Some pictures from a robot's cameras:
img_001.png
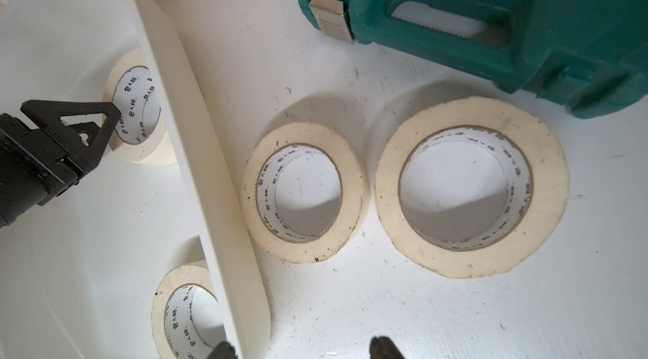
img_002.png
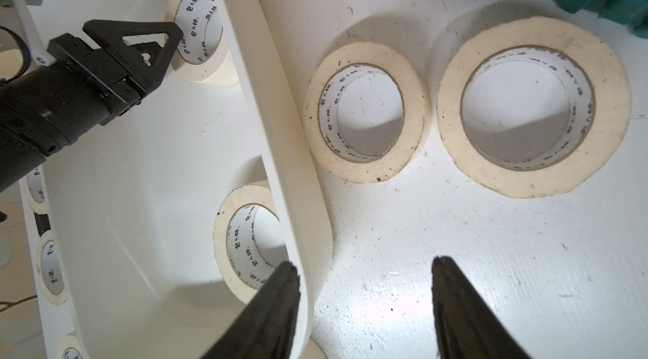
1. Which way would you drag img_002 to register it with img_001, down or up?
down
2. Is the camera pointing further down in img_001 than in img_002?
no
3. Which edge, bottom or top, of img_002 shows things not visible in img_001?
bottom
